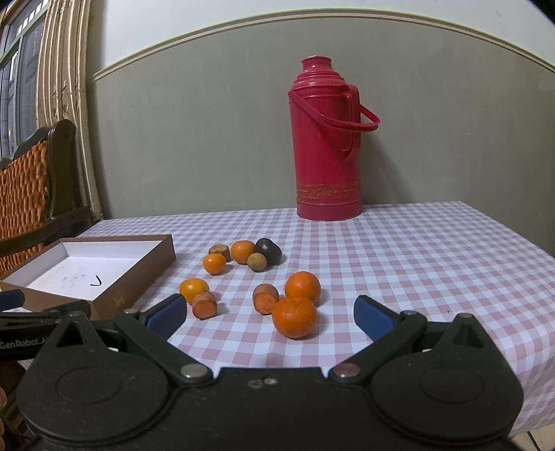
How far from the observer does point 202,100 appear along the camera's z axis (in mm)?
634

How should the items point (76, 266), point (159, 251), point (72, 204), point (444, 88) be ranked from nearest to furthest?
point (159, 251)
point (76, 266)
point (444, 88)
point (72, 204)

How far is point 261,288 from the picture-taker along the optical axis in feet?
0.876

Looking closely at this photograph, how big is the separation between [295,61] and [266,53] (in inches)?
3.21

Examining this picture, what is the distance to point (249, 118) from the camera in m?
0.632

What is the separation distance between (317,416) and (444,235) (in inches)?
18.60

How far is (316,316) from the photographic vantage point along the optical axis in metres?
0.221

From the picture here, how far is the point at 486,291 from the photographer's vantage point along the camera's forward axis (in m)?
0.227

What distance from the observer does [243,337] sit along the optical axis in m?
0.235

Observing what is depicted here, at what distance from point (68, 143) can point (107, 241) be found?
553 mm

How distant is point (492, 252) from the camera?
0.998 ft

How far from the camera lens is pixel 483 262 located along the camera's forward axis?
285mm

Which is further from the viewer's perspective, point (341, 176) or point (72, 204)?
point (72, 204)

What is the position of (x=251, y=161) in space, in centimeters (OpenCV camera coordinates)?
(-5.3, -19.5, 67.0)

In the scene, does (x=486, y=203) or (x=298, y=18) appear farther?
(x=486, y=203)

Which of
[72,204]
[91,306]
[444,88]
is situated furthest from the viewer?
[72,204]

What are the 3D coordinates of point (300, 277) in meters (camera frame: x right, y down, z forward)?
(0.030, 0.044, 0.262)

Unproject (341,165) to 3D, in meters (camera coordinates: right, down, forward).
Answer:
(0.143, -0.140, 0.500)

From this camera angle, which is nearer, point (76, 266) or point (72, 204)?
point (76, 266)

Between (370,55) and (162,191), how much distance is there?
71.6 centimetres

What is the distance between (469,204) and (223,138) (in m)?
0.734

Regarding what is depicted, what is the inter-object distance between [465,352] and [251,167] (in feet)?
2.189

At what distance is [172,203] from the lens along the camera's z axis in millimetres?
752
